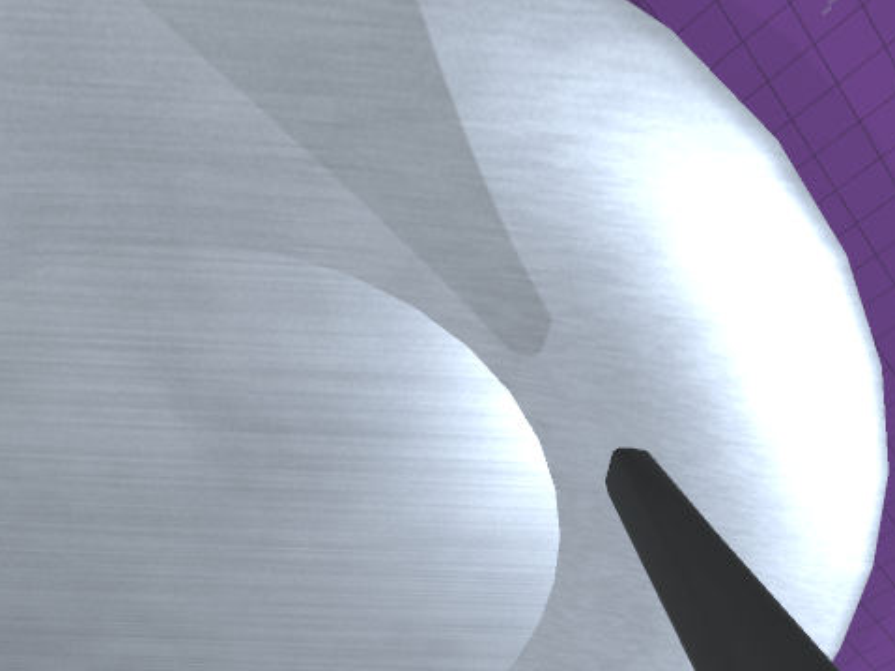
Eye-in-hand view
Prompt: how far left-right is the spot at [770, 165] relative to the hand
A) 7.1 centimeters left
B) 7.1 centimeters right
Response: B) 7.1 centimeters right

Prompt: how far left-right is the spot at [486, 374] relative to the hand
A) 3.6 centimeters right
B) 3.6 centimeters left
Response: A) 3.6 centimeters right

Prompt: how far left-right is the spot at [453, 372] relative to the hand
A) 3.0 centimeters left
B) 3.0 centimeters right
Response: B) 3.0 centimeters right

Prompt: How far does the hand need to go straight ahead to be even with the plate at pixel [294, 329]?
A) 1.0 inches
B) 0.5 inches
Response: A) 1.0 inches

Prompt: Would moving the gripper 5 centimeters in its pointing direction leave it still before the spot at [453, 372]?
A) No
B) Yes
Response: A) No

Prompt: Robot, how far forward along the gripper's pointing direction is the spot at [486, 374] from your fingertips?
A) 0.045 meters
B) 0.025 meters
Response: B) 0.025 meters

